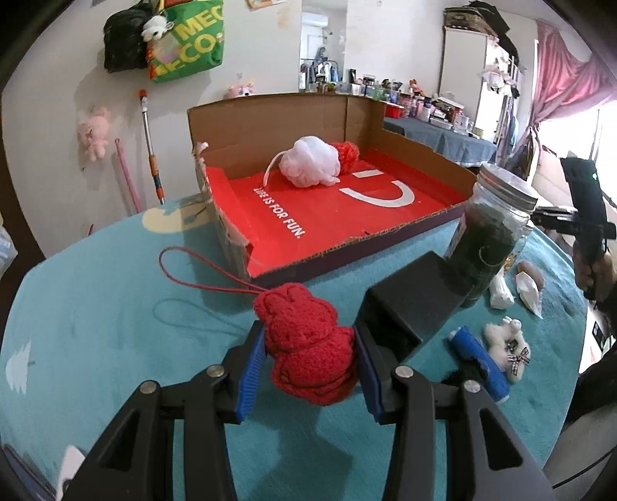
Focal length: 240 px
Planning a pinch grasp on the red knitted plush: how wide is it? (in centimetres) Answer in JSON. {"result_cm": 4.2}
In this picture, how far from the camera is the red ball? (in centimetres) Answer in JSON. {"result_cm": 36.0}
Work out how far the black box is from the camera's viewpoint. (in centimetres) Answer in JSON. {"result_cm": 11.5}
